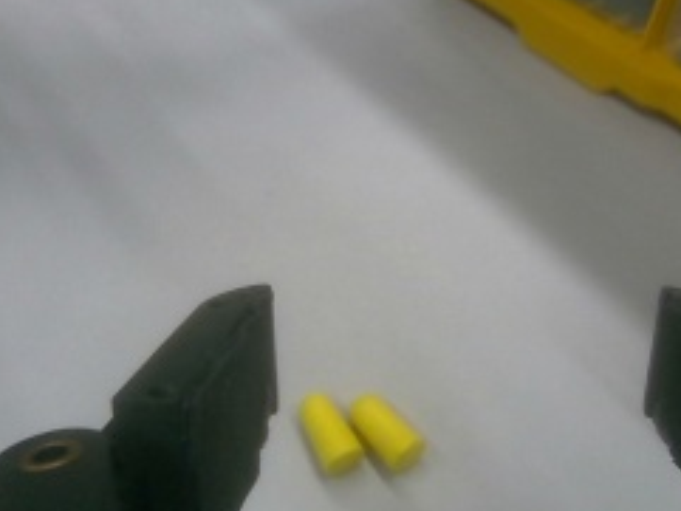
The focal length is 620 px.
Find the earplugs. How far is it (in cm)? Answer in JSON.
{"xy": [360, 433], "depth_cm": 18.4}
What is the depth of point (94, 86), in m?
0.280
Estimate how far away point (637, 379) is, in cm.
19.8
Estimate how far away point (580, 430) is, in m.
0.187
